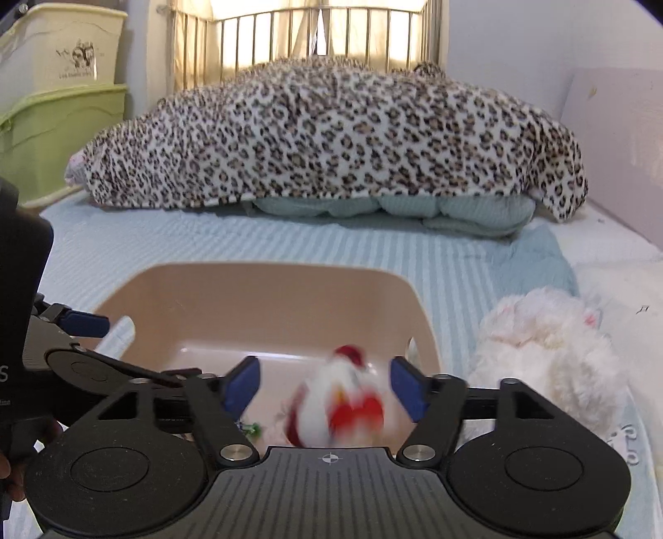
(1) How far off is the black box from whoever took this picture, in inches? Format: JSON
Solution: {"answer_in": null}
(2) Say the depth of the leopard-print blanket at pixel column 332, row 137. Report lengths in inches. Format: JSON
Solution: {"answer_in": 23.1}
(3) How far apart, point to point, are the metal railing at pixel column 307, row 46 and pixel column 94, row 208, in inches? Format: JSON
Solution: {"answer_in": 61.1}
